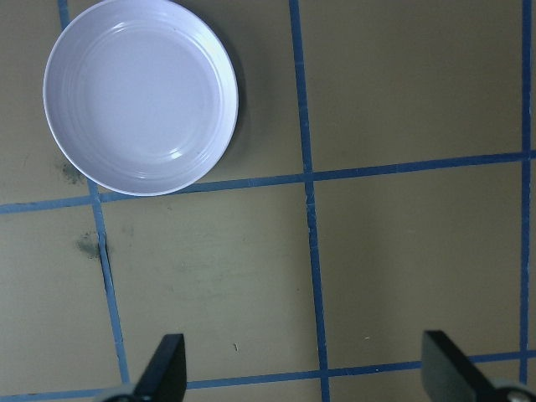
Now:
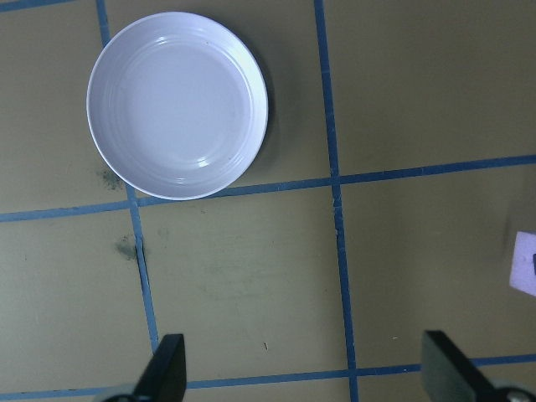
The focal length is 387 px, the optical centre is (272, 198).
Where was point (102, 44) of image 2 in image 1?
[61, 27]
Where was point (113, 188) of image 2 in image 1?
[74, 182]
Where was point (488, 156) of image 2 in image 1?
[463, 154]
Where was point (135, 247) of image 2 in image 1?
[97, 245]
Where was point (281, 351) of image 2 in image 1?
[252, 352]
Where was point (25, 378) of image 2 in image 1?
out of view
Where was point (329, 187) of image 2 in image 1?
[302, 183]
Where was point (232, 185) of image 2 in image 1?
[200, 181]
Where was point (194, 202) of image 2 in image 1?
[161, 198]
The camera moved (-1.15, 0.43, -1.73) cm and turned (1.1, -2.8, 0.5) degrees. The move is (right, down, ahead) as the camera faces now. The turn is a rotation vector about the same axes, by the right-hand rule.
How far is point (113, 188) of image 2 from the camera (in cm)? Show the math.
Same point in image 1: (74, 182)
Lens distortion: small
With the camera's turn undone = (74, 182) rotated by (-1.1, 2.8, -0.5) degrees = (97, 191)
Parallax in x = 97 - 113 = -16 px
Pixels from centre = 97 - 272 = -175 px
Depth = (focal length * move right - pixels from centre * move ahead) / parallax = (387 * (-1.15) - (-175) * (-1.73)) / (-16) = (-445.05 - 302.75) / (-16) = -747.8 / (-16) = 46.7 cm
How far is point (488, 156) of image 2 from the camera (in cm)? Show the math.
Same point in image 1: (463, 154)
Lens distortion: small
With the camera's turn undone = (463, 154) rotated by (-1.1, 2.8, -0.5) degrees = (486, 159)
Parallax in y = 159 - 156 = 3 px, too small to triangulate
Depth ~ 43.1 cm
